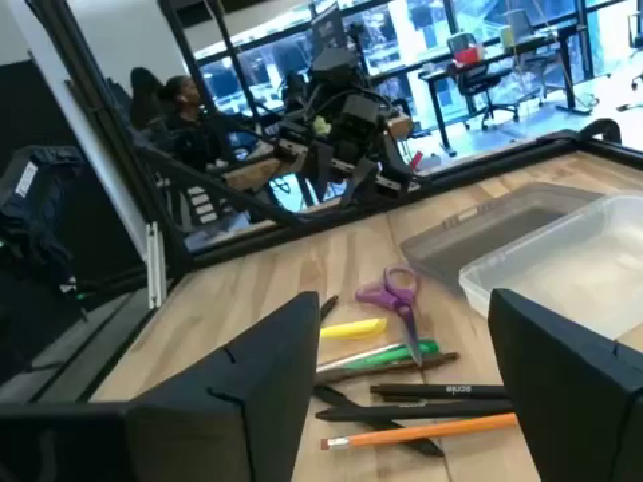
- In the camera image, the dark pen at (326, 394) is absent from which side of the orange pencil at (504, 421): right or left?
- right
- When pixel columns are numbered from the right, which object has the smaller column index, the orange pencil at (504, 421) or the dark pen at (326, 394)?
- the orange pencil
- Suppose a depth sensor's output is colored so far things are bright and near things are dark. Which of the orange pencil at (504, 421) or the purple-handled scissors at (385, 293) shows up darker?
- the orange pencil
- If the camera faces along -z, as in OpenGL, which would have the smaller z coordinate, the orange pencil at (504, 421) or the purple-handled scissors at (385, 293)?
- the purple-handled scissors
